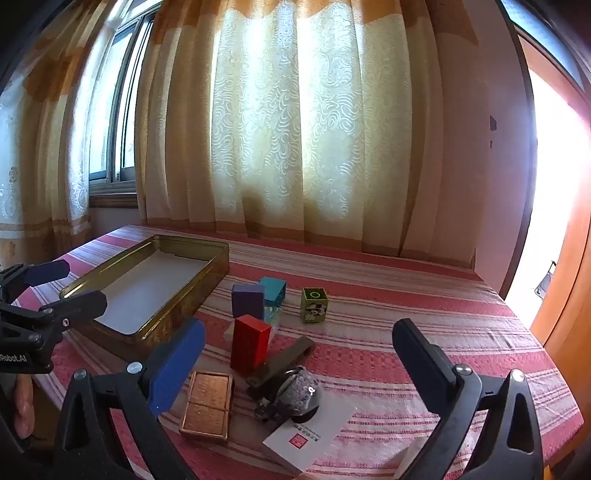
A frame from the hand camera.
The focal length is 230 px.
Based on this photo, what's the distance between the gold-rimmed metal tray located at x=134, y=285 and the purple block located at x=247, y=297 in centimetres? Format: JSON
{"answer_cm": 24.3}
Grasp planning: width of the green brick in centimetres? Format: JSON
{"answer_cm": 3.5}
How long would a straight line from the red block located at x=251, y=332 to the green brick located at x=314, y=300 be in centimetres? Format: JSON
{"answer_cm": 11.5}
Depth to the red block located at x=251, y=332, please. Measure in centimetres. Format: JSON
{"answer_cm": 20.2}
